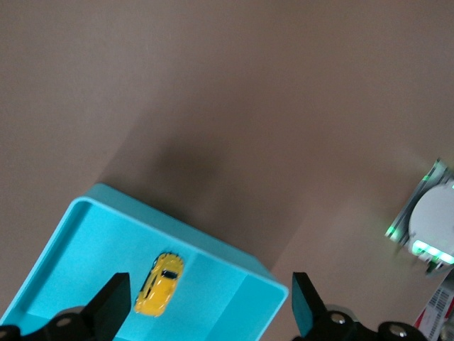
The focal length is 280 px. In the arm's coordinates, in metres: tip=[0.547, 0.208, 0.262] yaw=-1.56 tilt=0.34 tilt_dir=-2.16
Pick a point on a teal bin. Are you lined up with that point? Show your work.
Teal bin: at (228, 298)
Where the gripper would land: (172, 169)
Offset right in the picture ≈ 0.079 m
Offset up in the picture ≈ -0.247 m
Picture right, in the arm's axes = (cos(yaw), sin(yaw)) = (cos(-1.56), sin(-1.56)) = (0.011, -1.000)
Picture up, in the arm's axes = (-sin(yaw), cos(yaw)) = (1.000, 0.011)
Move = offset right × picture right + offset up × picture up = 0.079 × (0.011, -1.000) + (-0.247) × (1.000, 0.011) = (-0.246, -0.082) m
Goal = tip + move = (0.547, 0.208) + (-0.246, -0.082) = (0.301, 0.126) m
Distance to move = √((-0.246)² + (-0.082)²) = 0.259 m
Lined up (within 0.02 m)? 0.259 ≥ 0.02, so no
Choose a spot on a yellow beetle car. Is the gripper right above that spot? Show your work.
Yellow beetle car: at (159, 285)
Where the gripper would land: (172, 169)
Offset right in the picture ≈ -0.035 m
Offset up in the picture ≈ -0.166 m
Picture right, in the arm's axes = (cos(yaw), sin(yaw)) = (cos(-1.56), sin(-1.56)) = (0.011, -1.000)
Picture up, in the arm's axes = (-sin(yaw), cos(yaw)) = (1.000, 0.011)
Move = offset right × picture right + offset up × picture up = -0.035 × (0.011, -1.000) + (-0.166) × (1.000, 0.011) = (-0.166, 0.033) m
Goal = tip + move = (0.547, 0.208) + (-0.166, 0.033) = (0.381, 0.241) m
Distance to move = √((-0.166)² + 0.033²) = 0.169 m
Lined up (within 0.02 m)? 0.169 ≥ 0.02, so no
